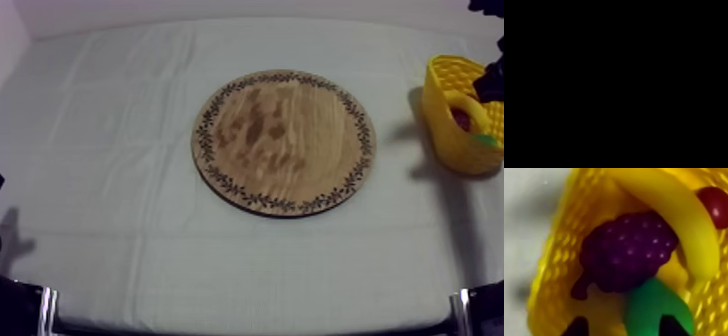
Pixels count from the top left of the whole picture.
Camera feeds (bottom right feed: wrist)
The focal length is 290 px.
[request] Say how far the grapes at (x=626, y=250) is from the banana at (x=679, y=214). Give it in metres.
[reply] It's about 0.055 metres.
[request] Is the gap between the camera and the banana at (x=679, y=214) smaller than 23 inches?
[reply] Yes.
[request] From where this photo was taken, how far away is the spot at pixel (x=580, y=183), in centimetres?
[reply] 21.5 centimetres from the camera.
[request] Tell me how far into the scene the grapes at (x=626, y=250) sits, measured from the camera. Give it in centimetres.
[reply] Its depth is about 24.1 centimetres.
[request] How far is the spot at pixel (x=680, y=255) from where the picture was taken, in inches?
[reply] I'd say 10.9 inches.
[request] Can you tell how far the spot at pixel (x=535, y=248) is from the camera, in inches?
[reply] Somewhere near 11.0 inches.
